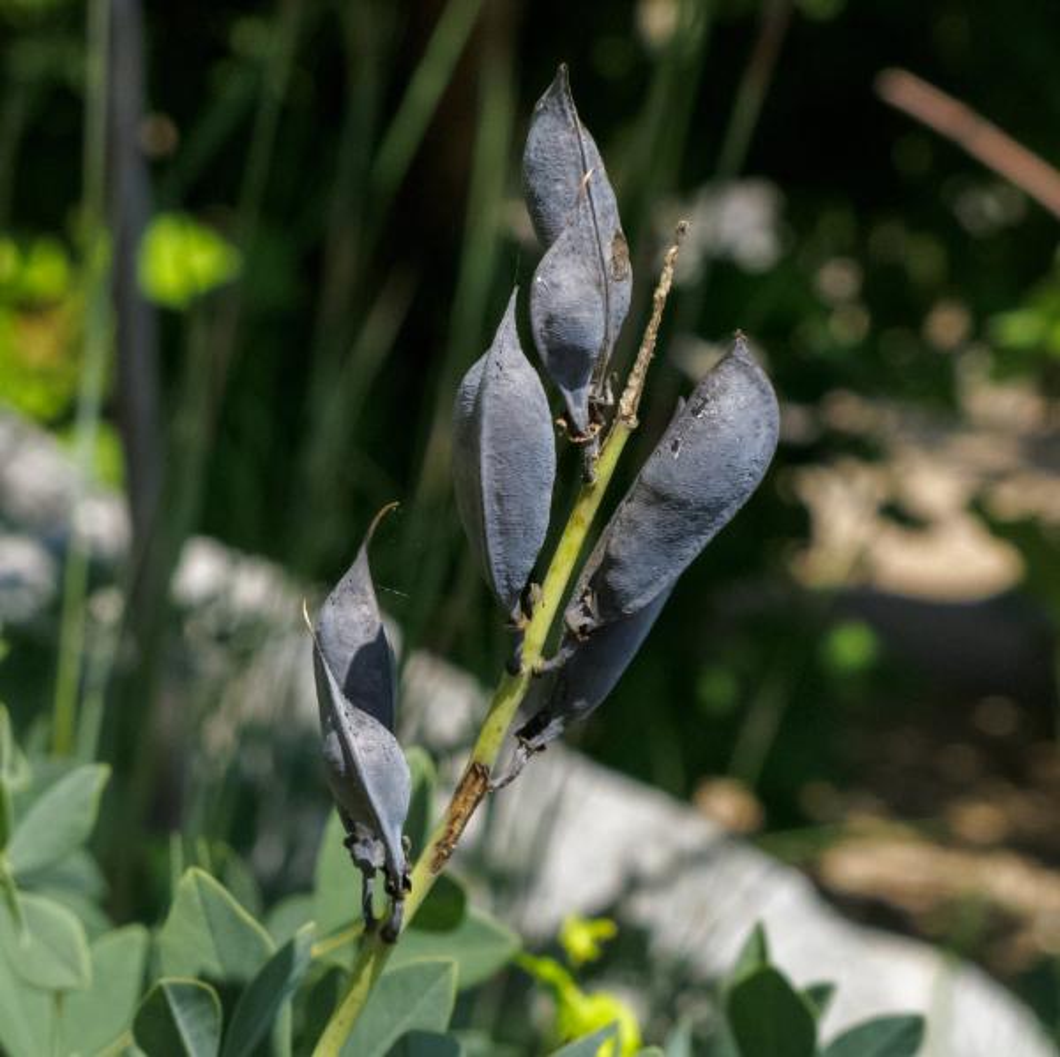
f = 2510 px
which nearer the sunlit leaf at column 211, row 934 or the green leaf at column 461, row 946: sunlit leaf
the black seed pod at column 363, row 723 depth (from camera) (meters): 0.348
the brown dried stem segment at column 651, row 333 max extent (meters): 0.029
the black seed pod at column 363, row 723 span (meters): 0.052
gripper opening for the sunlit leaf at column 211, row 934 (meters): 0.017
